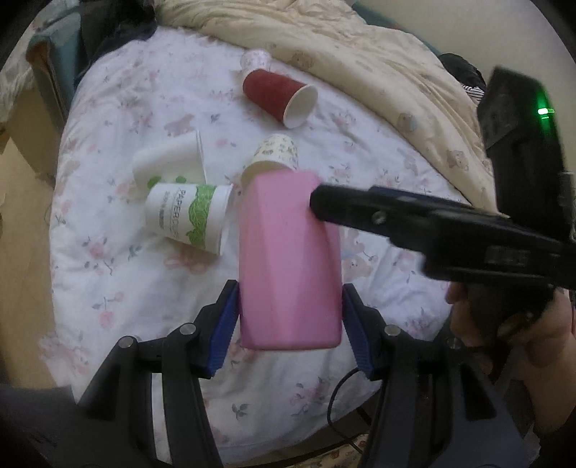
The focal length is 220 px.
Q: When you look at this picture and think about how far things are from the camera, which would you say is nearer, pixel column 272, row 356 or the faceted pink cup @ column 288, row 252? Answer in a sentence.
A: Between pixel column 272, row 356 and the faceted pink cup @ column 288, row 252, the one that comes first in depth is the faceted pink cup @ column 288, row 252.
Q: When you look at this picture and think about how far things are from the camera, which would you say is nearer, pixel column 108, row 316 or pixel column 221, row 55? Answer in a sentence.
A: Between pixel column 108, row 316 and pixel column 221, row 55, the one that comes first in depth is pixel column 108, row 316.
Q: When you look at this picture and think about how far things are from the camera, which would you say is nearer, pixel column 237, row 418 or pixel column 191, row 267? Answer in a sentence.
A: Between pixel column 237, row 418 and pixel column 191, row 267, the one that comes first in depth is pixel column 237, row 418.
